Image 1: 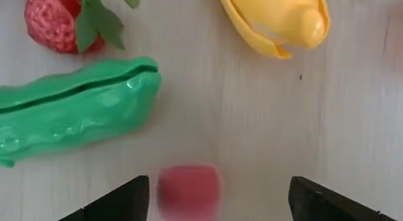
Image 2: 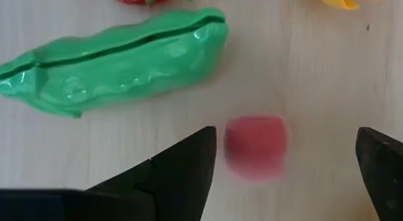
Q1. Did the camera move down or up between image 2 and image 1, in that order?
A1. up

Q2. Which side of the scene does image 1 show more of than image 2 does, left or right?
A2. right

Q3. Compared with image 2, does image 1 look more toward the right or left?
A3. right

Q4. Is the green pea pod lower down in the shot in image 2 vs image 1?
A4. no

